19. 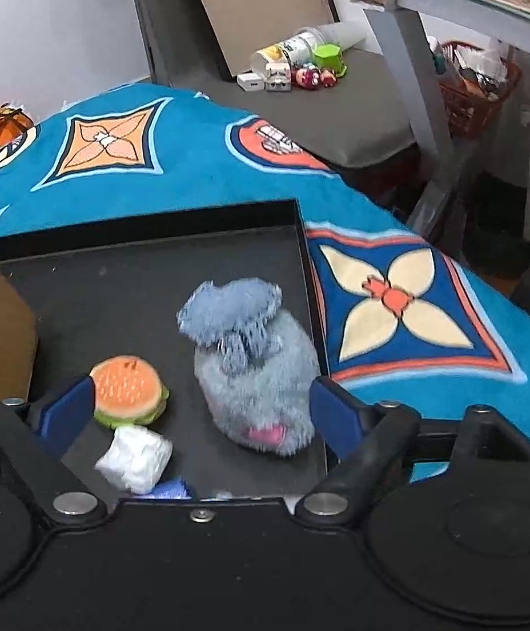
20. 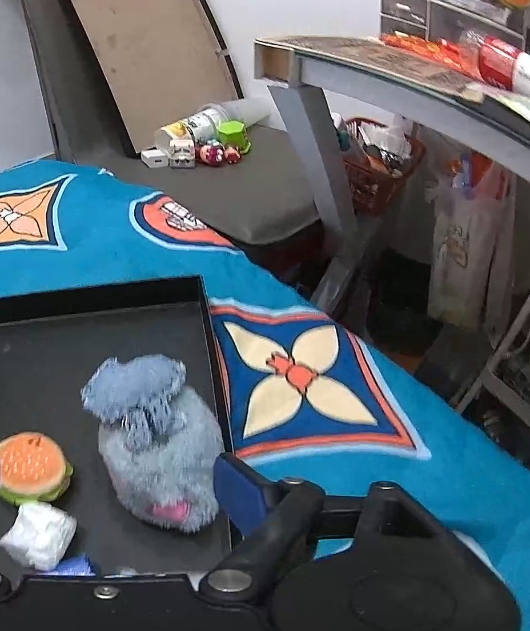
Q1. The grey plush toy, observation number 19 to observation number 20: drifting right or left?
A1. Left

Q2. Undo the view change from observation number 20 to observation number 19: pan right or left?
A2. Right

